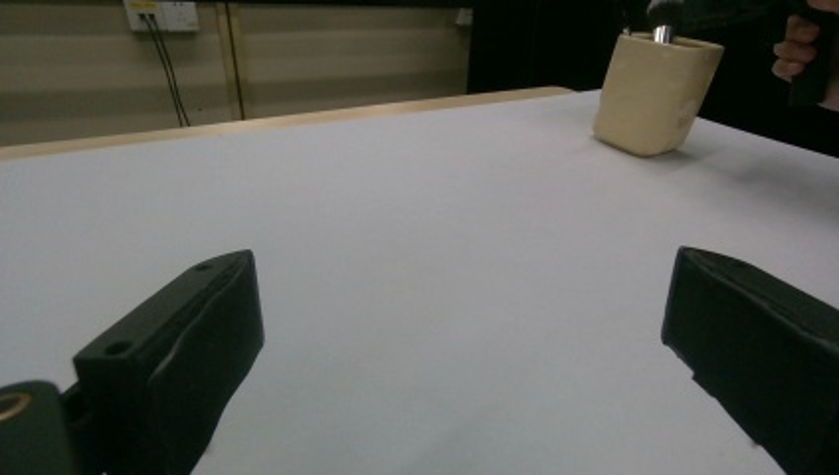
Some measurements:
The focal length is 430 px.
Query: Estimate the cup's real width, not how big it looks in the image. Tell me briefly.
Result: Looks like 99 mm.
